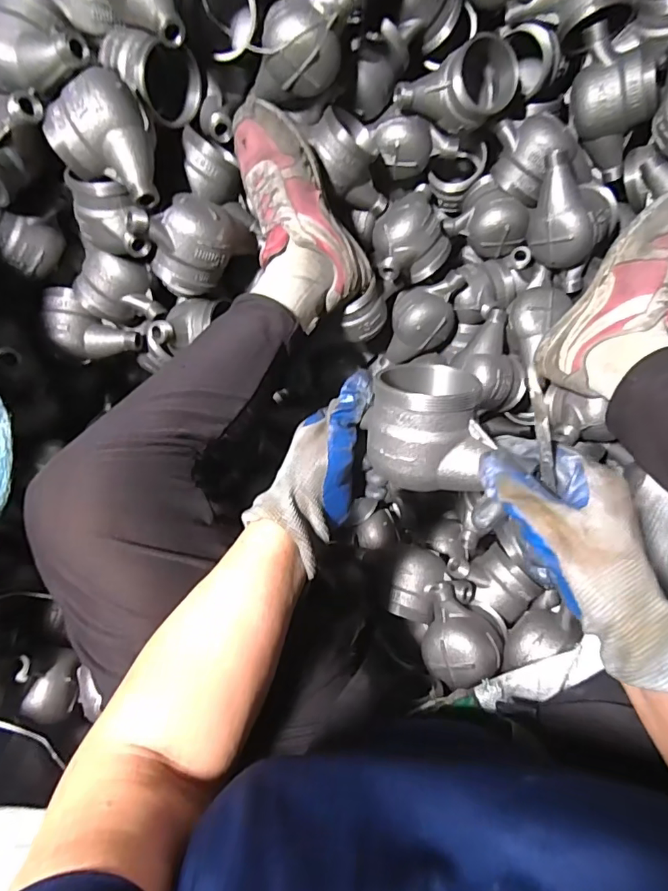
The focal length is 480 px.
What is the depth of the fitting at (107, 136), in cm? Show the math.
Edge pixels: (63, 87), (157, 202)
Actual size: about 14.4 cm
Apparent size = sqrt((157 - 63)^2 + (202 - 87)^2) = 149 px
Distance = focal length * actual size / apparent size = 480 * 14.4 / 149 = 46.4 cm
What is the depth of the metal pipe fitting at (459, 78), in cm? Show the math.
Edge pixels: (400, 109), (506, 41)
Actual size: about 14.6 cm
Apparent size = sqrt((506 - 400)^2 + (109 - 41)^2) = 126 px
Distance = focal length * actual size / apparent size = 480 * 14.6 / 126 = 55.6 cm
